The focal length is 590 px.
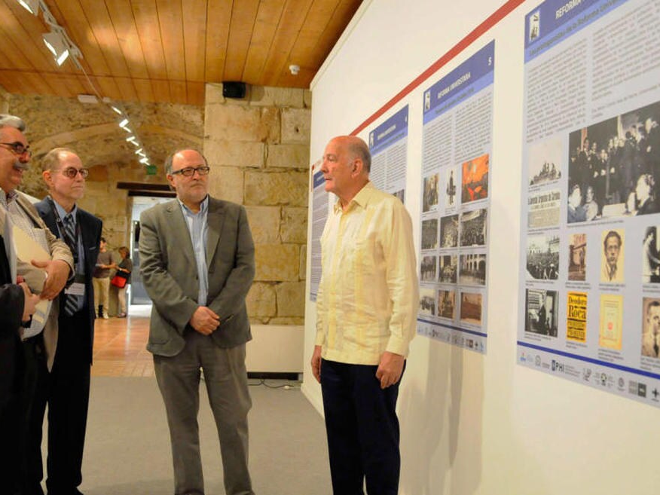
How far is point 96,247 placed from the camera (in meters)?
2.95

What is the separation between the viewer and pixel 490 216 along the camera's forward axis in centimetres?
227

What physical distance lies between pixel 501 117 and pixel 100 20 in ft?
13.4

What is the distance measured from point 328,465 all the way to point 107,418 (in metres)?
1.99

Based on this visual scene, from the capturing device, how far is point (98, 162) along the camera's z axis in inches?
552

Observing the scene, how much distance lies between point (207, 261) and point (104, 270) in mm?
744

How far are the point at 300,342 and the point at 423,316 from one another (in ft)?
12.8

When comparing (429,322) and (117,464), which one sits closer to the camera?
(429,322)

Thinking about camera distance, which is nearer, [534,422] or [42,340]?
[534,422]

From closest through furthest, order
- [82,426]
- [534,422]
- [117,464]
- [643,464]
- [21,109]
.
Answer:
[643,464]
[534,422]
[82,426]
[117,464]
[21,109]

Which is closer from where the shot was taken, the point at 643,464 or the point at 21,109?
the point at 643,464

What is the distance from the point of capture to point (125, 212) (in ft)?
51.5

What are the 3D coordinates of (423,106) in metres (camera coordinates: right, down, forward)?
(0.46, -0.69, 2.96)

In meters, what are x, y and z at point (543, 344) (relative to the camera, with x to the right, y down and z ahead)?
(0.66, 0.30, 1.89)

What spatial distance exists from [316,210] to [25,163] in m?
3.19

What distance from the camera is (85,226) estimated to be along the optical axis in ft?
9.39

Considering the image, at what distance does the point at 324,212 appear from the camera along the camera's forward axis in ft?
16.3

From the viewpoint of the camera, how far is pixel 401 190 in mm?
3237

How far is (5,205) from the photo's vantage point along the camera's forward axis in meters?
2.20

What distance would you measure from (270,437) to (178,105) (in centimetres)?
685

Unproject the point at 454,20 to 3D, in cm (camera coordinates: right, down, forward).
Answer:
(55, -100, 267)

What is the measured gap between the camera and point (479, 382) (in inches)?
90.4

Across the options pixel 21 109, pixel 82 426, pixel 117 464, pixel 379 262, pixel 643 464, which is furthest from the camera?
pixel 21 109
